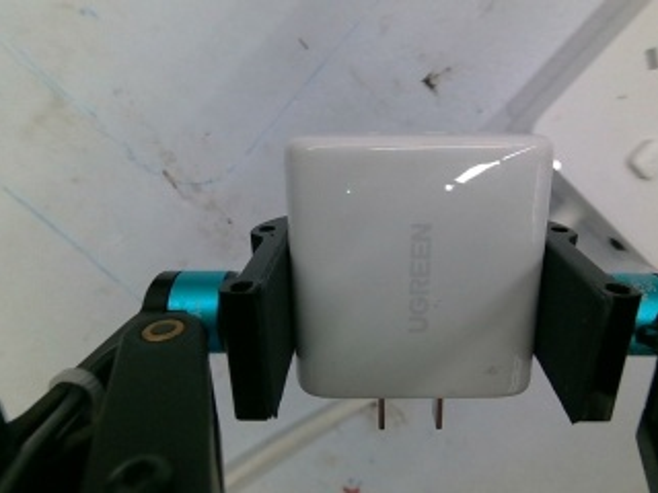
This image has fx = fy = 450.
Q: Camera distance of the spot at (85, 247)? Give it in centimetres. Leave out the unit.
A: 22.2
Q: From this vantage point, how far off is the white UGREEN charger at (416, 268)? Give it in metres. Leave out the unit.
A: 0.083
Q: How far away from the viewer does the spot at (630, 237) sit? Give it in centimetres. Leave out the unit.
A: 16.7
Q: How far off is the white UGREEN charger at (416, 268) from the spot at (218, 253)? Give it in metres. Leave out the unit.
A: 0.149
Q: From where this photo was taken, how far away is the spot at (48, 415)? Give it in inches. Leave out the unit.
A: 2.6
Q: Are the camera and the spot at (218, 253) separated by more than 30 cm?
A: no
